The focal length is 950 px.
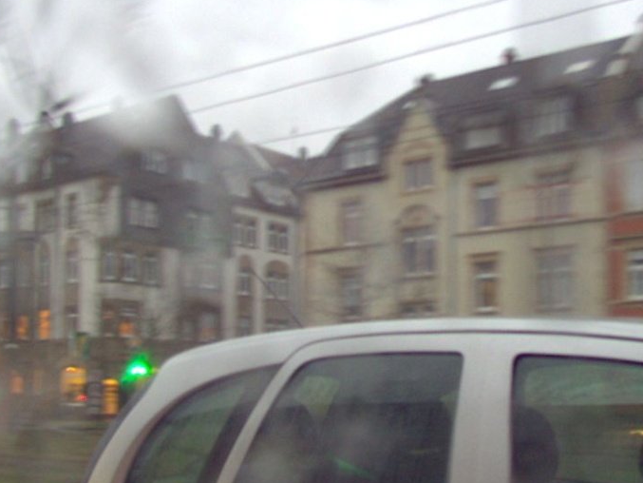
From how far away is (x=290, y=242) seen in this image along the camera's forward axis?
7283 cm

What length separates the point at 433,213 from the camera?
1739 inches

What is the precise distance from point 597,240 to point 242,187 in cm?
3577

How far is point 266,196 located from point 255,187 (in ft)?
3.75

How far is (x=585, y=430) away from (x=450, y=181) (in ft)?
139

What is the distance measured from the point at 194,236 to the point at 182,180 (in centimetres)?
386

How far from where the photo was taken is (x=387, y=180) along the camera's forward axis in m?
45.9

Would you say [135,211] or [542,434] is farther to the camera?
[135,211]

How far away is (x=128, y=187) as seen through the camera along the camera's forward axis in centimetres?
6094

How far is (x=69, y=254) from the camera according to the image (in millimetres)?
61544

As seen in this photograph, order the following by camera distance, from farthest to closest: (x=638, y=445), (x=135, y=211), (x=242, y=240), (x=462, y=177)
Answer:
(x=242, y=240) → (x=135, y=211) → (x=462, y=177) → (x=638, y=445)

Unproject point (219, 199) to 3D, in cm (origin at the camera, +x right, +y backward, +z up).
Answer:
(-711, -6729, 280)

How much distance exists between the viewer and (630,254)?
3812cm

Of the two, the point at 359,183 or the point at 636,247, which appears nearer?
the point at 636,247

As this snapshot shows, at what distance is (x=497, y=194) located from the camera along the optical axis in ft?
139

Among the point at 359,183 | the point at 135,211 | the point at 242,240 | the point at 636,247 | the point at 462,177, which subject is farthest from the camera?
the point at 242,240

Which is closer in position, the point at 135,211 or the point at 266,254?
the point at 135,211

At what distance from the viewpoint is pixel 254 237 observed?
230 ft

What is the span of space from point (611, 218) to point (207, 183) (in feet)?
112

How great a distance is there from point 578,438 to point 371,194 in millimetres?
44961

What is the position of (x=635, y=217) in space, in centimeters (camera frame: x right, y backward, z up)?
(1255, -3812, 90)

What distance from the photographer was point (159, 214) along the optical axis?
206ft

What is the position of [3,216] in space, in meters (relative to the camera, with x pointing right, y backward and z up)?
(-22.16, -66.87, 1.63)
